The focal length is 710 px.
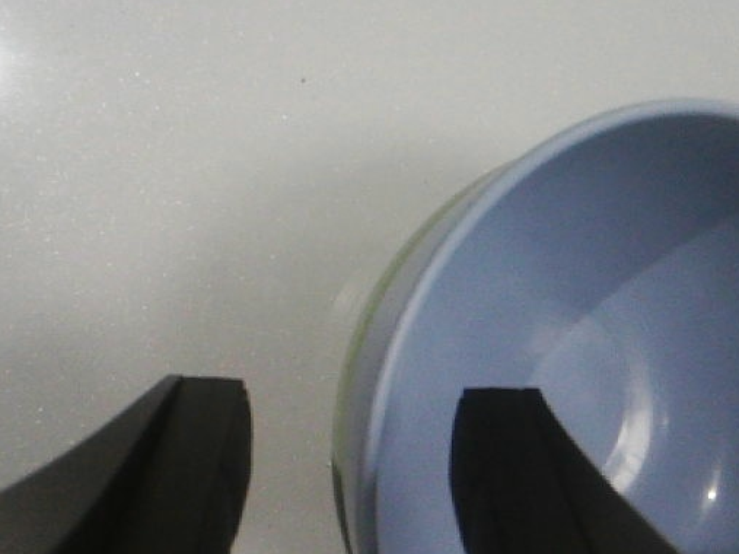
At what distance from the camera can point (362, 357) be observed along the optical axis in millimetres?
150

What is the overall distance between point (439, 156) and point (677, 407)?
0.296 feet

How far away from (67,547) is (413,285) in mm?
75

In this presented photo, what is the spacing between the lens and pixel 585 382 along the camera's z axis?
0.577 feet

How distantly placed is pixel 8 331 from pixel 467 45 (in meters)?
0.147

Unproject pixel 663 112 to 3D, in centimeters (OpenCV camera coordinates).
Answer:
(5.7, -3.2, 14.0)

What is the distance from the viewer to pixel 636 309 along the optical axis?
0.580ft

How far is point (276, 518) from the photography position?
0.193 meters

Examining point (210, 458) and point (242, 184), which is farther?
point (242, 184)

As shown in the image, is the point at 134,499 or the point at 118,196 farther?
the point at 118,196

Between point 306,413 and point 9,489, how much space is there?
0.118 metres

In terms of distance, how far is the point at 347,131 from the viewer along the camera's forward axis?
20.0 centimetres

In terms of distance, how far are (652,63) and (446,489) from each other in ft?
0.451

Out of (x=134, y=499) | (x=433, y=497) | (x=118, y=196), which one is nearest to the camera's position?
(x=134, y=499)

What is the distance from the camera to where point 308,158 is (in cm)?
19.9

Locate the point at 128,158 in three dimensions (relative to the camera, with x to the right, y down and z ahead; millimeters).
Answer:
(-65, -32, 193)

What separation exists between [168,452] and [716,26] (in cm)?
20.2

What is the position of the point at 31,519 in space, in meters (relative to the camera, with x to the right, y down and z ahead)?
(-0.035, 0.025, 0.074)

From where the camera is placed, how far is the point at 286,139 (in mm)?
198

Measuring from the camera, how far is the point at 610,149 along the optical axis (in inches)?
5.81

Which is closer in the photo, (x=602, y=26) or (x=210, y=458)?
(x=210, y=458)

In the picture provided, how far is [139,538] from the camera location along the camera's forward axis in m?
0.080

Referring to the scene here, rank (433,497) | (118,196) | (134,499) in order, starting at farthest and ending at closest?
(118,196) > (433,497) > (134,499)
